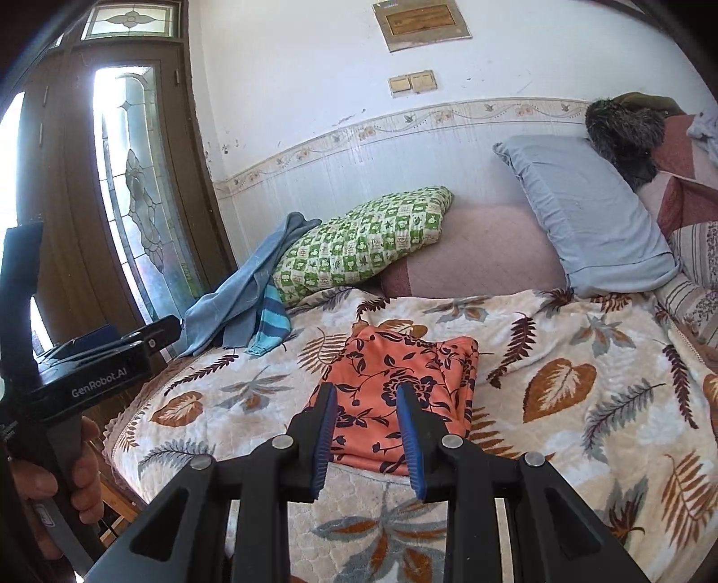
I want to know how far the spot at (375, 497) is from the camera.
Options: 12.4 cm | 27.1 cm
27.1 cm
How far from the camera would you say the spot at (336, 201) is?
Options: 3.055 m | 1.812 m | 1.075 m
1.075 m
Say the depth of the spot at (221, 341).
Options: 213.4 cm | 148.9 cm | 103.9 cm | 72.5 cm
72.5 cm
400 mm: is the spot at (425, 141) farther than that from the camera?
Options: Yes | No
Yes
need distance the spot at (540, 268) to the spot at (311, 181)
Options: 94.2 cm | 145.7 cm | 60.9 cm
94.2 cm
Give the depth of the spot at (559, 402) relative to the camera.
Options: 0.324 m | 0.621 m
0.324 m
